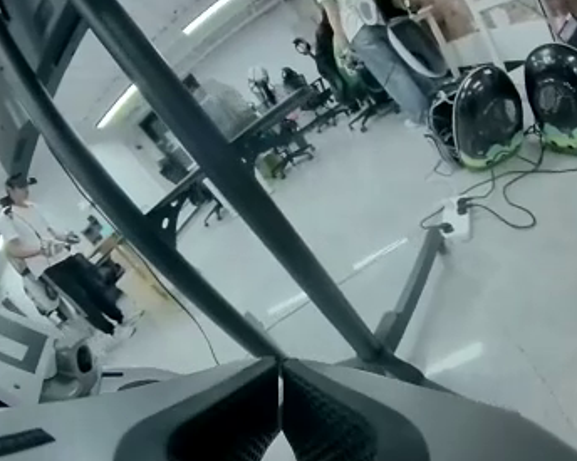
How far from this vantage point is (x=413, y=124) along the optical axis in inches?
71.07

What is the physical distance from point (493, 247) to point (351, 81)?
232.6 cm

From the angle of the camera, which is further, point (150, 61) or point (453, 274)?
point (453, 274)

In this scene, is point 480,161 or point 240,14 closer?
point 480,161

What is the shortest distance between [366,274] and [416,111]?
1.441 meters

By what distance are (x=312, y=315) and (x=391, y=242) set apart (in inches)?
16.62

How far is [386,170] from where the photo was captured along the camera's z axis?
4.947 ft

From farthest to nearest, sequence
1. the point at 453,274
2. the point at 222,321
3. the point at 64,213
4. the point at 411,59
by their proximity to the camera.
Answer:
1. the point at 64,213
2. the point at 411,59
3. the point at 453,274
4. the point at 222,321

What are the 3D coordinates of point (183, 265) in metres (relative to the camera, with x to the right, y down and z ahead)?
(-0.189, 0.063, 0.436)

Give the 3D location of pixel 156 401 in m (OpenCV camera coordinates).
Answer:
(-0.037, 0.049, 0.059)

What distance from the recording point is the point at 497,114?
2.357 feet

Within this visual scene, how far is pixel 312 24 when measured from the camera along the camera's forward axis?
397.6 centimetres

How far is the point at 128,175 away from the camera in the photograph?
12.644 ft

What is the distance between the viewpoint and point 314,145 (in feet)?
11.488

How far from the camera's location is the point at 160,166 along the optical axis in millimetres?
3355

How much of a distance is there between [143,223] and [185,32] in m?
4.710

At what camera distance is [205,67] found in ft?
14.117

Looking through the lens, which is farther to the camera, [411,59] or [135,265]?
[135,265]

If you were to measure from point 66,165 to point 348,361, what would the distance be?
679 mm

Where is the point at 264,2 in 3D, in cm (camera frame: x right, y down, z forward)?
(-45.1, -440.8, 394.1)

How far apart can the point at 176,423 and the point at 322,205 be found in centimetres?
166.3

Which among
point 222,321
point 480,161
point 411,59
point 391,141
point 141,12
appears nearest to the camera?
point 222,321

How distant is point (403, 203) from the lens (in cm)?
112.0
